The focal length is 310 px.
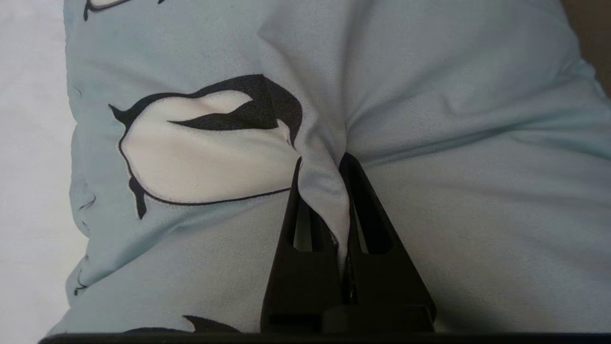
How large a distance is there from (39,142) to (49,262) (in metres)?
0.129

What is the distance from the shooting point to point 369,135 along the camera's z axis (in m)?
0.143

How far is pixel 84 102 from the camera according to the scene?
0.189 meters

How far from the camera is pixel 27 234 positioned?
0.872 ft

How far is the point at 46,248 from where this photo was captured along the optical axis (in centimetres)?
25.8

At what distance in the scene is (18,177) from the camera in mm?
292

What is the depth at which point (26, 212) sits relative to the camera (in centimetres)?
27.5

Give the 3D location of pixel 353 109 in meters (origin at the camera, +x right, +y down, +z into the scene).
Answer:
(0.021, -0.029, 0.138)

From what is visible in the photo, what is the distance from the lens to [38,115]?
1.052 ft

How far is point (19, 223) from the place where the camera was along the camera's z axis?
271 mm

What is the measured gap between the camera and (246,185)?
141 mm

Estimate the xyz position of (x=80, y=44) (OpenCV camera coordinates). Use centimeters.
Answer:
(-13.8, -7.9, 18.7)

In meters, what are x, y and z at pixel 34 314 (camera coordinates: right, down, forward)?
(-0.209, 0.108, 0.236)

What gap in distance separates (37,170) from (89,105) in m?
0.169
